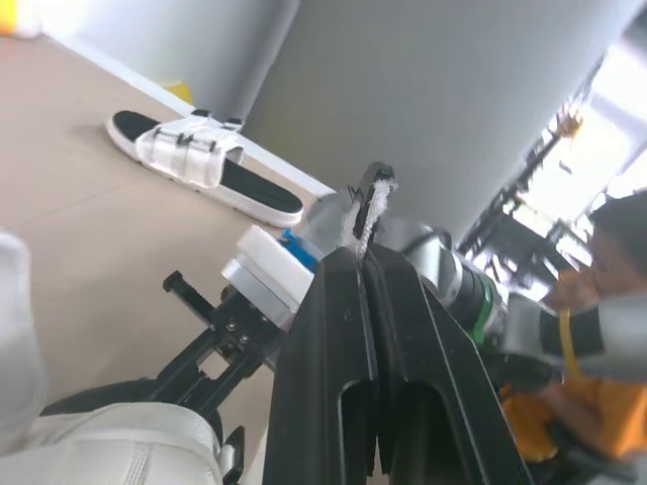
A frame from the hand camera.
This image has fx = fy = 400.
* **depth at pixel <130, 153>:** 483mm.
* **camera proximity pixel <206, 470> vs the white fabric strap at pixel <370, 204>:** The white fabric strap at pixel <370, 204>.
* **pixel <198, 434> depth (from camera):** 152mm.
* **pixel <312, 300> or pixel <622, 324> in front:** Pixel <312, 300>.
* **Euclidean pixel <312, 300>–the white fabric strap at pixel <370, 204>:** 29mm.
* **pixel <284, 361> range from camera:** 63mm.
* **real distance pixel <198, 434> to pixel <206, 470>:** 19mm.
